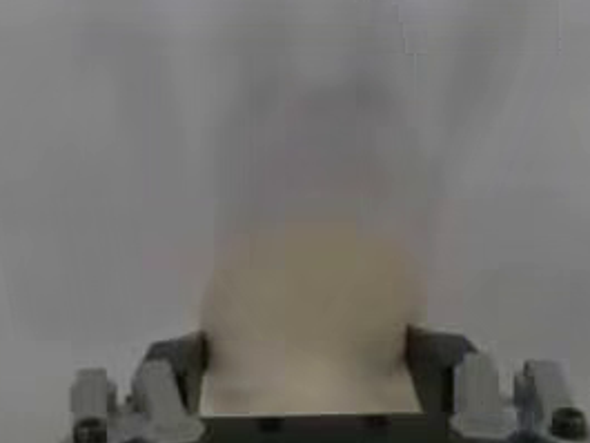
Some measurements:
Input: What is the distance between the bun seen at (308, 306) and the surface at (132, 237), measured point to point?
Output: Roughly 0.064 m.
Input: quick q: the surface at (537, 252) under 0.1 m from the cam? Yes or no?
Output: No.
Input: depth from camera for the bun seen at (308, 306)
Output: Roughly 0.231 m.
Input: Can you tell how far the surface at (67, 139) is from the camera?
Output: Roughly 0.242 m.
